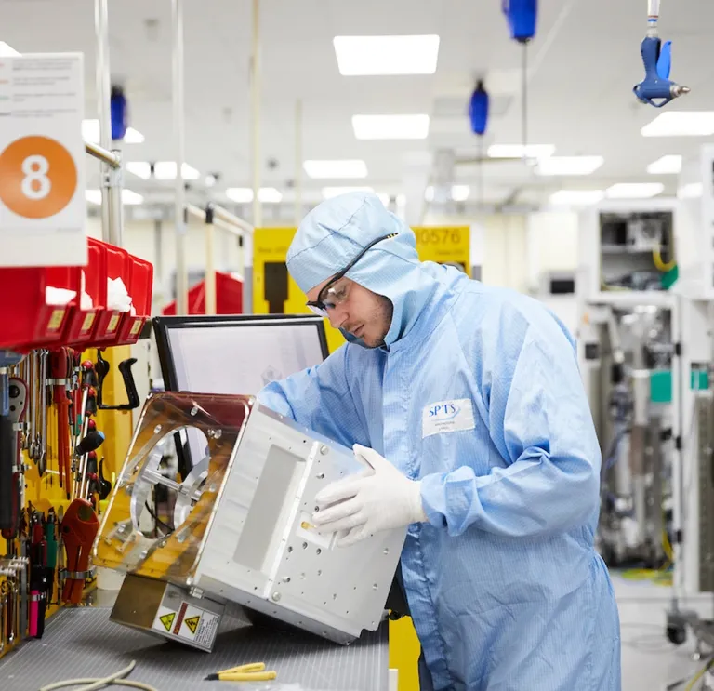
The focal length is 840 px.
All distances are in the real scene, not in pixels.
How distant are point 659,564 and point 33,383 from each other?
5087 mm

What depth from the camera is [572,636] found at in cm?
165

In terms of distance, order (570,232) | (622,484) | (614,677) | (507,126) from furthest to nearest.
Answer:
(570,232) → (507,126) → (622,484) → (614,677)

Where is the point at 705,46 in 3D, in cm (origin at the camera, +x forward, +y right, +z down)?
(557, 230, -197)

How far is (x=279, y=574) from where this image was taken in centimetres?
146

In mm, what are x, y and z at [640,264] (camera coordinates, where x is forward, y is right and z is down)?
(5281, 1776, -507)

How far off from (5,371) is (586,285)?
4289 mm

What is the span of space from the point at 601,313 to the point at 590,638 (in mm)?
3811

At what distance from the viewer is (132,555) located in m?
1.60

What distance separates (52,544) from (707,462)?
11.5 feet

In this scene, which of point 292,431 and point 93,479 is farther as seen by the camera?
point 93,479

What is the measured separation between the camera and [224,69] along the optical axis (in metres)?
5.98

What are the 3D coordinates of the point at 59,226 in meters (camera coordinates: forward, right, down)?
(1.13, -0.40, -0.16)

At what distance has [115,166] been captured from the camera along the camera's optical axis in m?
1.94

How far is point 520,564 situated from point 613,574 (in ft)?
14.2

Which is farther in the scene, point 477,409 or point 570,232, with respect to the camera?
point 570,232

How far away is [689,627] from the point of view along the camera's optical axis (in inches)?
178

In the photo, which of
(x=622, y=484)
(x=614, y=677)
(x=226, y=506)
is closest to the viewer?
(x=226, y=506)

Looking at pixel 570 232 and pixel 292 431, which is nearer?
pixel 292 431

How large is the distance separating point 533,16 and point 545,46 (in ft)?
5.83

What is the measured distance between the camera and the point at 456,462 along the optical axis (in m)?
1.66

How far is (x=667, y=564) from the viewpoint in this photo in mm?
5770

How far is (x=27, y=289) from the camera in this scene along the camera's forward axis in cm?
121
